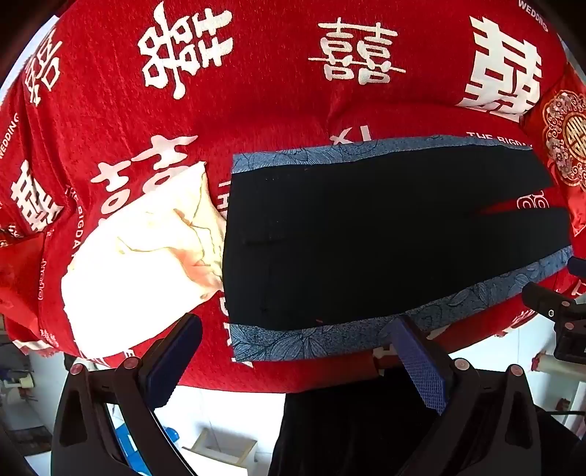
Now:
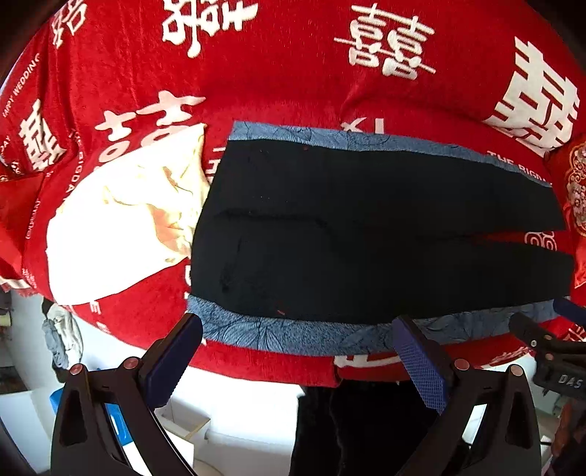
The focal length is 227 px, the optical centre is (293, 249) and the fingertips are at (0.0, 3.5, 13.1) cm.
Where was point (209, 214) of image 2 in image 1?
[231, 246]
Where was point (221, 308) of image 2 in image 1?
[264, 329]
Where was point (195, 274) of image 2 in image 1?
[230, 304]
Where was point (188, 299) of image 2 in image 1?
[229, 328]
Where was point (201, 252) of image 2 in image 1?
[233, 282]
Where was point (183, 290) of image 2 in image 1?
[221, 321]
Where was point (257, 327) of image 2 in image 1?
[300, 339]
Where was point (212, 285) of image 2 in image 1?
[251, 311]
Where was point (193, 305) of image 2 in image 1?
[236, 332]
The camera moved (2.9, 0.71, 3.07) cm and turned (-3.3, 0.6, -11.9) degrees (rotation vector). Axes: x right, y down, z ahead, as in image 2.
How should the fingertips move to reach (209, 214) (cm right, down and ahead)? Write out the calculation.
In image 1: (231, 246)
Lens distortion: too large to triangulate
Depth: about 32.2 cm
Right of the camera: about -12.8 cm
Down from the camera: about -5.4 cm
From the fingertips = (right, down, depth) - fingertips = (-12.8, -5.4, 32.2) - (0.0, 3.5, 13.1) = (-12.8, -8.9, 19.1) cm
Would closing now pinch that exact spot? no
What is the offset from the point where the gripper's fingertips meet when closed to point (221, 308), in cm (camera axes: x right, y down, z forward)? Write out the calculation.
In image 1: (264, 329)
Lens distortion: small
With the camera's turn undone = (264, 329) rotated by (3.3, -0.6, 11.9) degrees = (248, 307)
Disparity in x = 248 - 221 = 27 px
Pixels from centre = 248 - 293 = -45 px
Depth = (focal length * move right - pixels from centre * move ahead) / disparity = (227 * 2.9 - (-45) * 3.07) / 27 = (658.3 - (-138.15)) / 27 = 796.45 / 27 = 29.5 cm
Right of the camera: about -10.0 cm
Down from the camera: about 8.1 cm
From the fingertips = (right, down, depth) - fingertips = (-10.0, 8.1, 29.5) - (0.0, 3.5, 13.1) = (-10.0, 4.6, 16.4) cm
Would closing now pinch that exact spot? no
